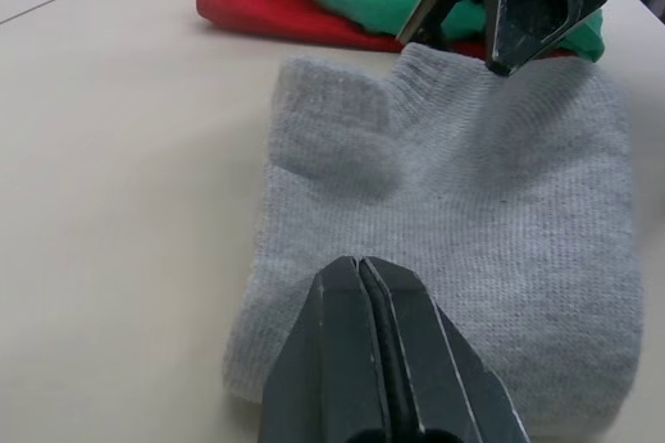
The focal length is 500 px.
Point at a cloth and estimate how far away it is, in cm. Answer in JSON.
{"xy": [447, 169], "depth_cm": 13.2}
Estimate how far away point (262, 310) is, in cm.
9.7
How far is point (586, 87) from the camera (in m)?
0.125
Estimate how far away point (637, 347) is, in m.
0.088
